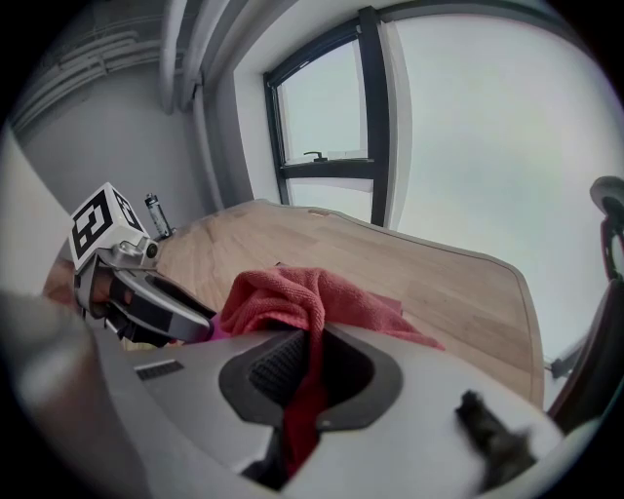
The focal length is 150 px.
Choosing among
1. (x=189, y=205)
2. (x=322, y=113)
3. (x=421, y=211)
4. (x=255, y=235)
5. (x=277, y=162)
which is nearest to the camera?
(x=255, y=235)

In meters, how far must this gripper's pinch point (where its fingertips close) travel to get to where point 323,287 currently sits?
0.027

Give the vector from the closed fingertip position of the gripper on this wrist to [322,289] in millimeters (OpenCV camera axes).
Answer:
(12, -22, 3)

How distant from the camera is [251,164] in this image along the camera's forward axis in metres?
1.026

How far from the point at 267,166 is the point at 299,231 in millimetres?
1013

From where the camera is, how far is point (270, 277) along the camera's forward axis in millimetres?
103

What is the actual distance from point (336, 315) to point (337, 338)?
2.7 centimetres

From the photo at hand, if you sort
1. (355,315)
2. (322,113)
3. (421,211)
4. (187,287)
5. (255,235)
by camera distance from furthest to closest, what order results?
(322,113), (421,211), (255,235), (187,287), (355,315)

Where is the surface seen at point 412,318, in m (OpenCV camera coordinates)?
(0.136, 0.095, 0.171)

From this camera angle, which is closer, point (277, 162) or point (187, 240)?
point (187, 240)

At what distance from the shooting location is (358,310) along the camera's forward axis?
104 millimetres

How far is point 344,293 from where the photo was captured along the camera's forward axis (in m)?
0.108

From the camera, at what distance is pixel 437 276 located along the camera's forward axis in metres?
0.227

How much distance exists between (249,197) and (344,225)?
3.643 feet

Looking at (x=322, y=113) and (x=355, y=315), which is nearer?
(x=355, y=315)

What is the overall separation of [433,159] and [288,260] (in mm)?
759

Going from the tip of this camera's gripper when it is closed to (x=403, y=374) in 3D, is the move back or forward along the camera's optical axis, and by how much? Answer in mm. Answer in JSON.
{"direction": "back", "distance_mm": 65}

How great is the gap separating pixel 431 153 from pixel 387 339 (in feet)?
2.642

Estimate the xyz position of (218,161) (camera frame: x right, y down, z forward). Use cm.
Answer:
(-106.8, -98.5, 130.7)

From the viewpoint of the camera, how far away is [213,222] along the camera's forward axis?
27.21 inches

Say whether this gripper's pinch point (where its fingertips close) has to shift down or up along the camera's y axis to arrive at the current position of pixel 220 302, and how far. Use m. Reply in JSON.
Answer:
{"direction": "down", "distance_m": 0.042}

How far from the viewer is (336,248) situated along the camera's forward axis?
34.7 cm

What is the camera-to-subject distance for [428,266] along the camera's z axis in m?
0.253

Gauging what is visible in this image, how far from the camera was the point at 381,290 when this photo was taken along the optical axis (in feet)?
0.730

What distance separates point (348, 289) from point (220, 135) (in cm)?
189.2

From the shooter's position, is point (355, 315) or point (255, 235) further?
point (255, 235)

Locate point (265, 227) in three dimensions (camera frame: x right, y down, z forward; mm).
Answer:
(-181, -82, 516)
